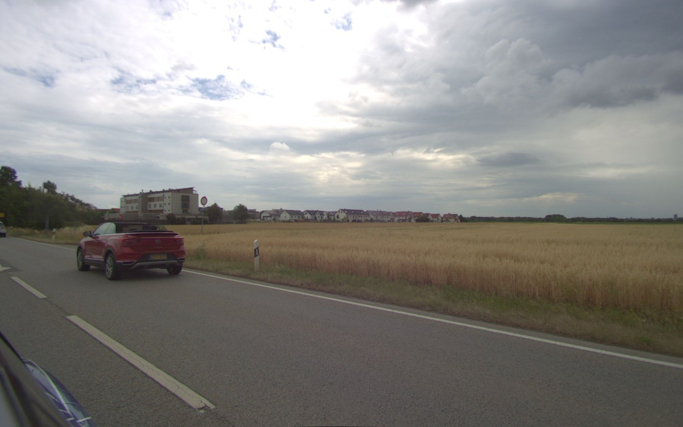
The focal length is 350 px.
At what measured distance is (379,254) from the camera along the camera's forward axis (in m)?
10.5

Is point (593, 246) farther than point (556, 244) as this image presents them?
No

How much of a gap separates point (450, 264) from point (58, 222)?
144 feet

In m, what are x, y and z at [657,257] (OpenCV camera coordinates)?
(7.19, 0.98, 7.95)

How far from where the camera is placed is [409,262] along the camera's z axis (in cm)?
869

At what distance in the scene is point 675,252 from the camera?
26.6 feet

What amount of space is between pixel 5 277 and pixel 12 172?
77.2 meters

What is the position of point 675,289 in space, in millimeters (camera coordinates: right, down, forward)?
(5177, 1149, 5415)

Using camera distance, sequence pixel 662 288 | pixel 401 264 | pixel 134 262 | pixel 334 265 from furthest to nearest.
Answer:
pixel 334 265 > pixel 401 264 > pixel 134 262 > pixel 662 288

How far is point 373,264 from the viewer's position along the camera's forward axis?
9.49 m

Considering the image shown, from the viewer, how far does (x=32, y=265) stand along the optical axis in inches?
485

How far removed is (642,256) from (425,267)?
4925 millimetres

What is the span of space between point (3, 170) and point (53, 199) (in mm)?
47317

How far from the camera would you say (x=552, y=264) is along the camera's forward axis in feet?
24.3

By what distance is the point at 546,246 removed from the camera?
32.7 ft

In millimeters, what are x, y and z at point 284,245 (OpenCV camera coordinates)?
(-2000, 1265, 13807)

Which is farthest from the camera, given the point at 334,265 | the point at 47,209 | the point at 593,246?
the point at 47,209

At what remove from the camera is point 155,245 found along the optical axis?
776 centimetres

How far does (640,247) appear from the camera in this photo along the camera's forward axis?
9779 millimetres

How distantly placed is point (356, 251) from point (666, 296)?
719 cm

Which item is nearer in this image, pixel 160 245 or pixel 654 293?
pixel 654 293

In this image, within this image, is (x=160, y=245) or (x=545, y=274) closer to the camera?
(x=545, y=274)

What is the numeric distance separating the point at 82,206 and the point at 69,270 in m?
30.1
